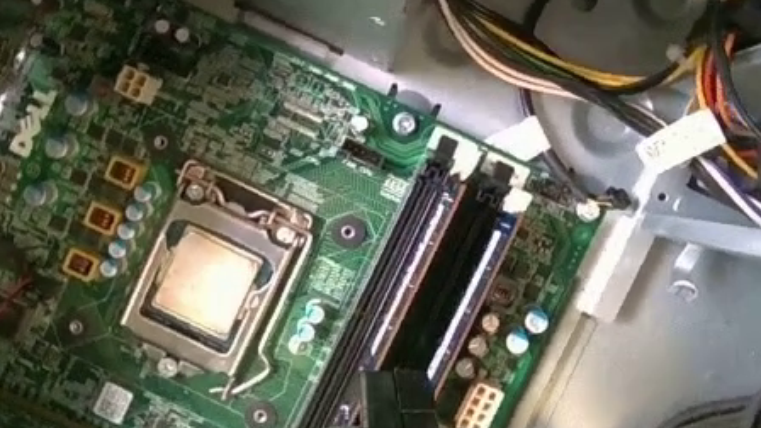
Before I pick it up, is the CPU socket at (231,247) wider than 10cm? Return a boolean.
false

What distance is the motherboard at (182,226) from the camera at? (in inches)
9.4

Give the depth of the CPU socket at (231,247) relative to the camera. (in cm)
23.9

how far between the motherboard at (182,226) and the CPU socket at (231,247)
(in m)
0.019

